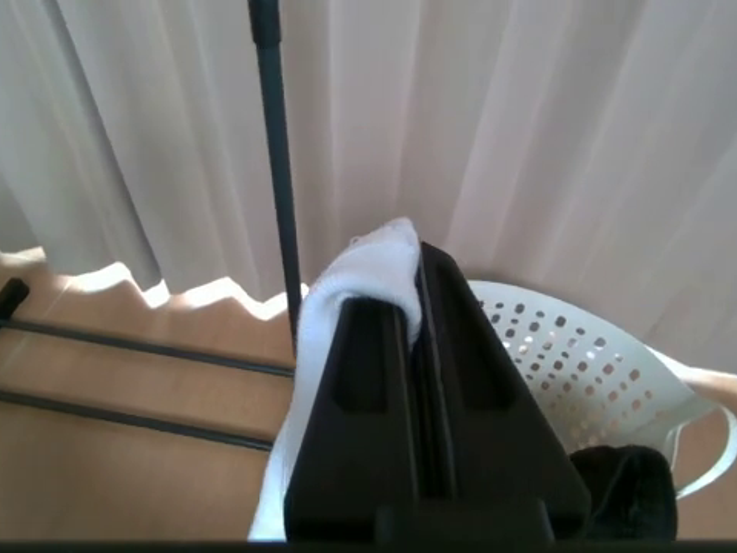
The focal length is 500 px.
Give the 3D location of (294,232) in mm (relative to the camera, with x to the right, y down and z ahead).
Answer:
(-98, -57, 651)

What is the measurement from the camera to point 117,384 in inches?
41.93

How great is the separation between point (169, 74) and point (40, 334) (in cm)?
70.0

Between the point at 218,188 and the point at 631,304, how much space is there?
33.67 inches

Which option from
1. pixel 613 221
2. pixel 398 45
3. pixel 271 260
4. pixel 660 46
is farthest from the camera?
pixel 271 260

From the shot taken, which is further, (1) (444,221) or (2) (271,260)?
(2) (271,260)

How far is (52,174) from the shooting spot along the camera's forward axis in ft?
3.38

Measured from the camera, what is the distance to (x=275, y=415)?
1.03m

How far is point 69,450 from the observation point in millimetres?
962

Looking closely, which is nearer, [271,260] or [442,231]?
[442,231]

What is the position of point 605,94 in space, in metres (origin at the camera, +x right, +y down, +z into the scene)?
(0.332, -0.256, 0.710)

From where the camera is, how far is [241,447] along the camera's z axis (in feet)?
3.23

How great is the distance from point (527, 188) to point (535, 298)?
0.626 ft

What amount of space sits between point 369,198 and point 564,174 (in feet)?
1.12

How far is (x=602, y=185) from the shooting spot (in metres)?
0.82

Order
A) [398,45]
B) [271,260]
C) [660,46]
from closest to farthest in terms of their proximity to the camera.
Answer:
1. [660,46]
2. [398,45]
3. [271,260]

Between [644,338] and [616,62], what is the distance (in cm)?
65.5

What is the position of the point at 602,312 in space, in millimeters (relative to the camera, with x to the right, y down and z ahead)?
(484, 75, 1050)

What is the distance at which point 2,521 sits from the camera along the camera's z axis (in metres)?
0.87

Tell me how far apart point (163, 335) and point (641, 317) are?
3.435ft

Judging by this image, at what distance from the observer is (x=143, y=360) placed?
111.2 cm

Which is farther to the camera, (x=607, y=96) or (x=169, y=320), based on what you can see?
(x=169, y=320)

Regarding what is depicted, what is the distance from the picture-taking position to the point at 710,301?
0.98m
